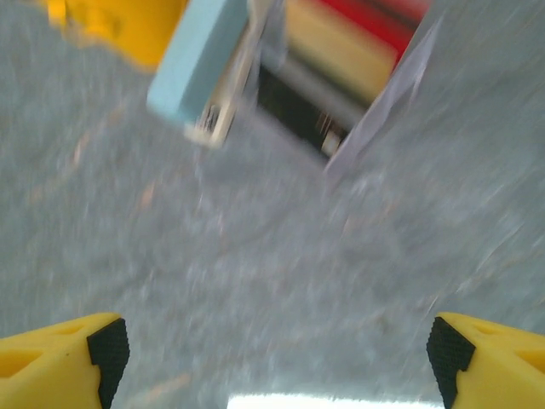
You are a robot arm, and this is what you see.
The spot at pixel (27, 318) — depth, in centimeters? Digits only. 37.0
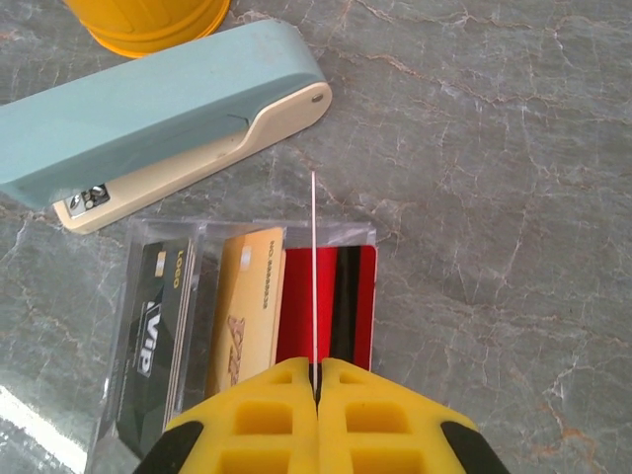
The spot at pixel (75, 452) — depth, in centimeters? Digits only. 18.5
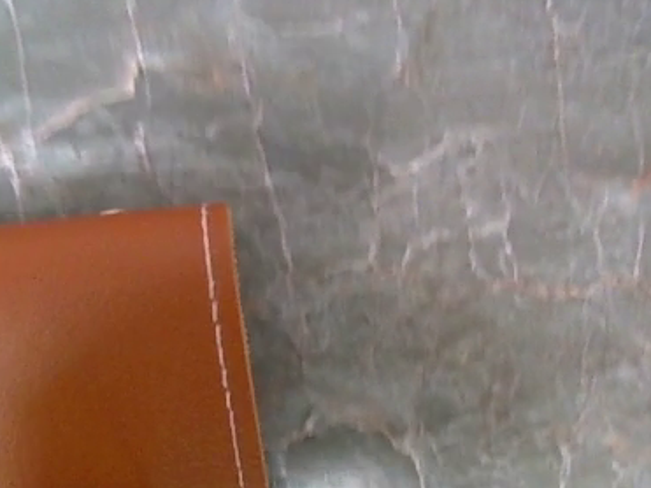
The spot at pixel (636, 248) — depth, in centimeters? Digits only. 10.6
